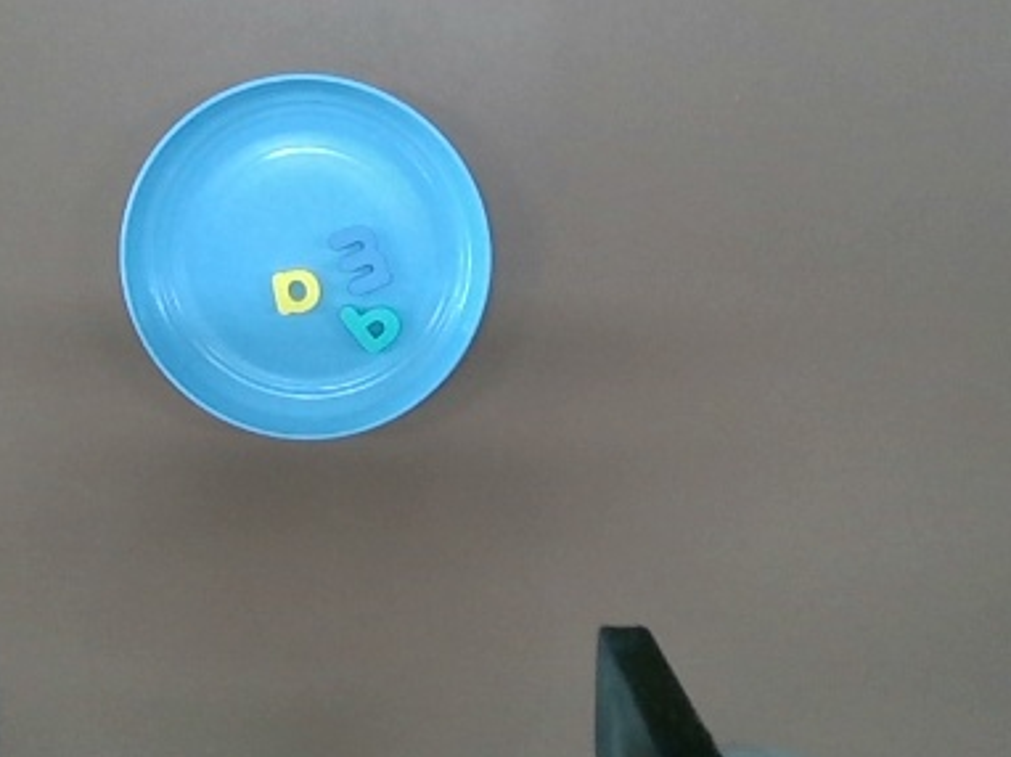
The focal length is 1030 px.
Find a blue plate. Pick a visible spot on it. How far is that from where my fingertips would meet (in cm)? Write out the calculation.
Where the fingertips would meet: at (298, 650), depth ≈ 16.4 cm
Blue plate: at (305, 236), depth ≈ 56.3 cm
Ahead = object depth - fingertip depth = 56.3 - 16.4 = 39.9 cm
Right of the fingertips ≈ -2.1 cm
Down from the fingertips ≈ -7.7 cm
Straight-line distance = √(ahead² + right² + down²) = √(39.9² + (-2.1)² + (-7.7)²) = 40.7 cm
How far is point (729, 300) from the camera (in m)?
0.574
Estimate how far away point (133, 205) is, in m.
0.542
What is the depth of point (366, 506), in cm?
59.2
